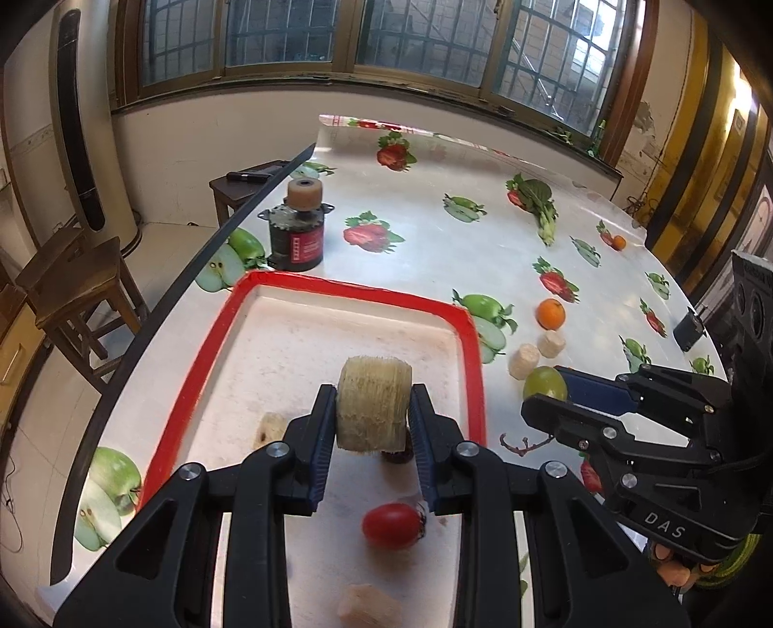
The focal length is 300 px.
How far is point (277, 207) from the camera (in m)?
0.289
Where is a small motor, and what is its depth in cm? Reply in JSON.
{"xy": [297, 232], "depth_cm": 26.7}
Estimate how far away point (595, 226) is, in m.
0.540
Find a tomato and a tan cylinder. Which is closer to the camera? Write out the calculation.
Tomato: pixel (393, 525), depth ≈ 13.8 cm
Tan cylinder: pixel (374, 405), depth ≈ 10.7 cm
Comparison: 10.7 < 13.8
Closer: tan cylinder
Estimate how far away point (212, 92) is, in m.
0.965
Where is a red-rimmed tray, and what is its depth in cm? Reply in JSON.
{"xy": [203, 366], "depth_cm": 19.0}
